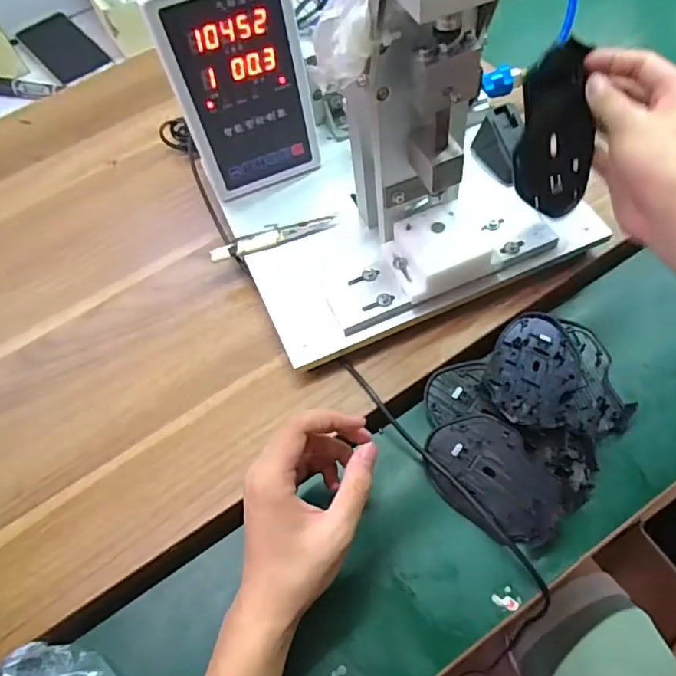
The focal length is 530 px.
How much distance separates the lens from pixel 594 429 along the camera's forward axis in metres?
0.422

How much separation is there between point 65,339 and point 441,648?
0.410 m

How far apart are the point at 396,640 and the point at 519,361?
0.242 m

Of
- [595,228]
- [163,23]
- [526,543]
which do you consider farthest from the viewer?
[595,228]

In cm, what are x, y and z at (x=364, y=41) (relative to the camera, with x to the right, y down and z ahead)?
(1.6, -16.4, 31.3)

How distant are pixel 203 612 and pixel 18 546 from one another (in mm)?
146

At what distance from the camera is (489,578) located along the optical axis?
0.374 m

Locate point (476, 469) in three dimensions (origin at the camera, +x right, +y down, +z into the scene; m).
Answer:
(0.110, 0.104, 0.403)

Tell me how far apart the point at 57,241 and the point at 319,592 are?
1.483 feet

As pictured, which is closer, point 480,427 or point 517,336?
point 480,427

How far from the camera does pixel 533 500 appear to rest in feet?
1.258

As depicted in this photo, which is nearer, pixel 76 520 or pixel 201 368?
pixel 76 520

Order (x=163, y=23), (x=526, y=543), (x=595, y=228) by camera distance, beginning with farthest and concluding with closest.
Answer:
(x=595, y=228), (x=163, y=23), (x=526, y=543)

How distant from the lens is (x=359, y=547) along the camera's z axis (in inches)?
15.45

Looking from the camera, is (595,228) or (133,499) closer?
(133,499)

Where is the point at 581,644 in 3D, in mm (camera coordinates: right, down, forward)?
(226, 284, 453)

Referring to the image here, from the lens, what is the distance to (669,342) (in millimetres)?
448

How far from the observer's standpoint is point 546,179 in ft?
1.343

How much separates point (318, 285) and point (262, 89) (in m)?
0.172

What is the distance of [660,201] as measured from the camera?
13.16 inches

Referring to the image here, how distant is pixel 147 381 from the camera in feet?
1.498

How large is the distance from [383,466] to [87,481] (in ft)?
0.776

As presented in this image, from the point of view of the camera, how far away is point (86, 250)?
0.565 metres
